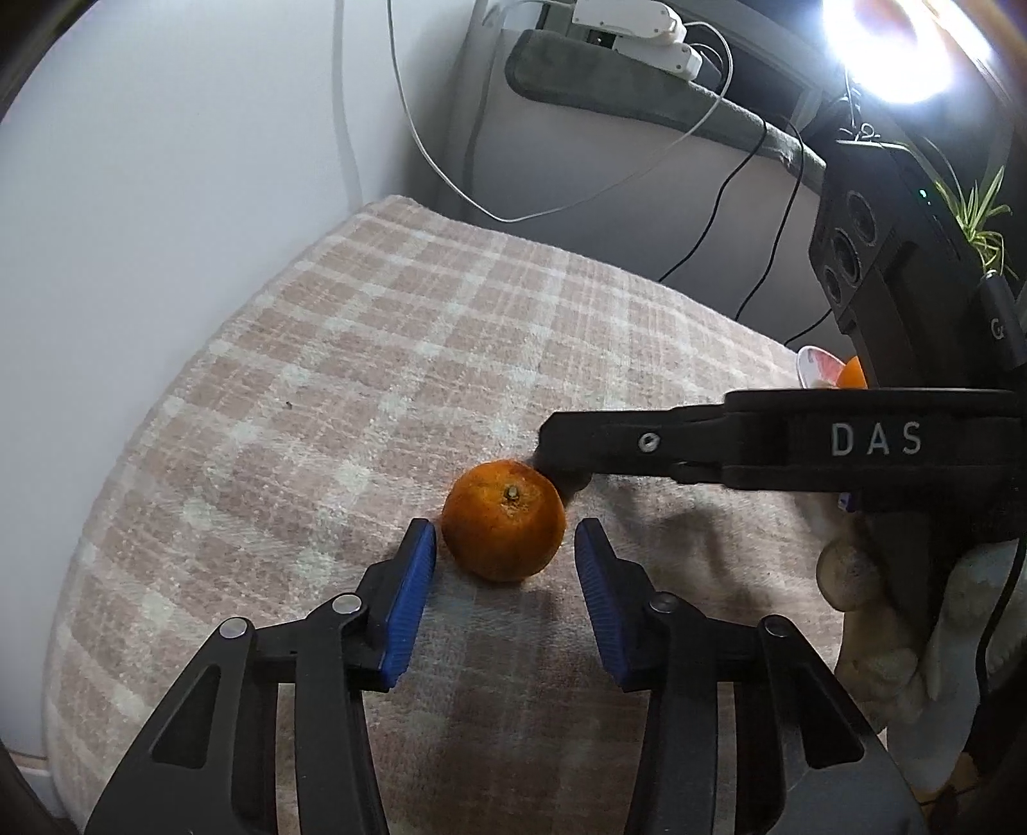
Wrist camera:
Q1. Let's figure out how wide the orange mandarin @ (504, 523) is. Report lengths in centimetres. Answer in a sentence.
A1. A gripper closing on the orange mandarin @ (504, 523) needs an opening of about 4 cm.

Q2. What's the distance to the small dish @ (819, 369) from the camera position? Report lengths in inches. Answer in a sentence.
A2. From the lens, the small dish @ (819, 369) is about 10 in away.

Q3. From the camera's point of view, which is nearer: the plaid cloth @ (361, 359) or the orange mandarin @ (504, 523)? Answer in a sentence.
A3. Comparing the plaid cloth @ (361, 359) and the orange mandarin @ (504, 523), the smaller distance from the camera belongs to the orange mandarin.

